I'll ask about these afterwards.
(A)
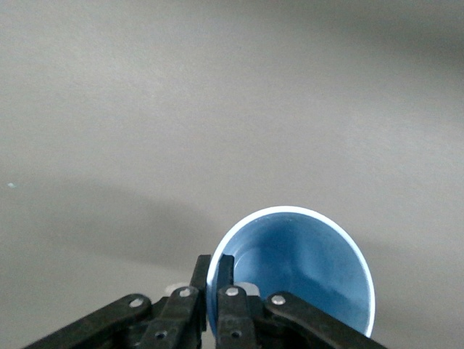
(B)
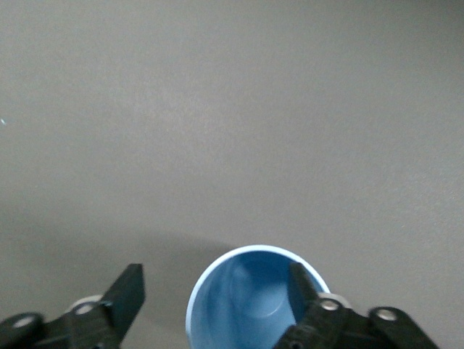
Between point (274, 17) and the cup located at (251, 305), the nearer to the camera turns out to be the cup located at (251, 305).
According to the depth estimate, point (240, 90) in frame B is 10.9 inches from the camera.
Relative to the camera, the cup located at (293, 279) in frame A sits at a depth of 8.1 inches.
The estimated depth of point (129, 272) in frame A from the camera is 13.9 inches.
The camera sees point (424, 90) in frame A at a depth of 12.9 inches.
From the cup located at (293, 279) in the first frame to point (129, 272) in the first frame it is 9.2 inches.
